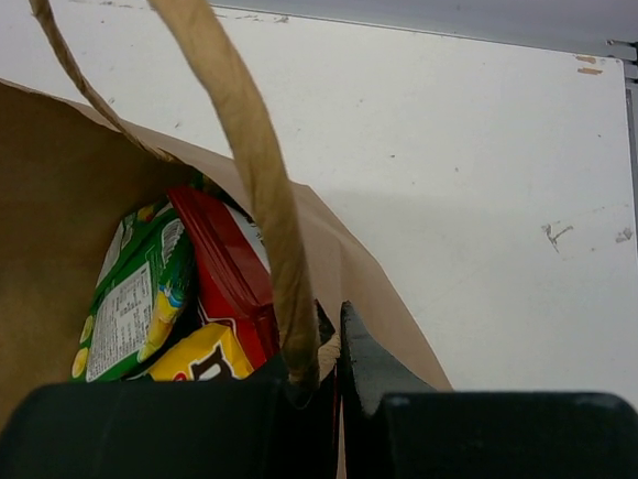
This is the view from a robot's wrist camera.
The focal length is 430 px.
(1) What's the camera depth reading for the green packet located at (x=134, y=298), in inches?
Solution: 10.0
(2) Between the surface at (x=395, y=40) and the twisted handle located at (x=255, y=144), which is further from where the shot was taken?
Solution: surface at (x=395, y=40)
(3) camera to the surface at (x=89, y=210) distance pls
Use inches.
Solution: 11.0
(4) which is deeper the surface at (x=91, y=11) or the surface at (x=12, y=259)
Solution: surface at (x=91, y=11)
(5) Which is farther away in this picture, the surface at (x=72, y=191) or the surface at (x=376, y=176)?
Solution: surface at (x=376, y=176)
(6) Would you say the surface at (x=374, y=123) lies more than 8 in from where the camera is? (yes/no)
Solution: yes
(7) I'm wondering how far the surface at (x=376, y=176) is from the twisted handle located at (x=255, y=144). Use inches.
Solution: 17.7
